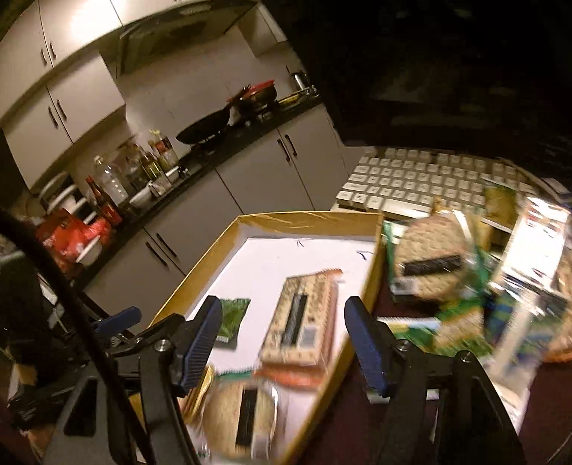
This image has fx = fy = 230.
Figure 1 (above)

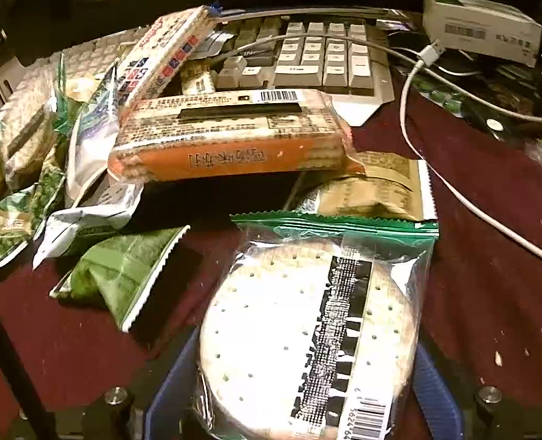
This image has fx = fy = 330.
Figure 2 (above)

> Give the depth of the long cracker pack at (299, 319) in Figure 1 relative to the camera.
19.0 centimeters
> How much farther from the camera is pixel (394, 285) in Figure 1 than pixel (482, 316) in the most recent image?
7.5 centimeters
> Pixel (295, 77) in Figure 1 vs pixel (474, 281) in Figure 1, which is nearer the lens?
Pixel (474, 281) in Figure 1
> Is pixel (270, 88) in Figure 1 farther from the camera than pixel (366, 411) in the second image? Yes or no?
Yes
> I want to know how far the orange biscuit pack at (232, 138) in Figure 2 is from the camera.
13.4 centimeters
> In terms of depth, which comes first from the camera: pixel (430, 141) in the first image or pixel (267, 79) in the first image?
Pixel (430, 141) in the first image
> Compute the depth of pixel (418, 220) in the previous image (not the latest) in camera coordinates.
18.1 centimeters
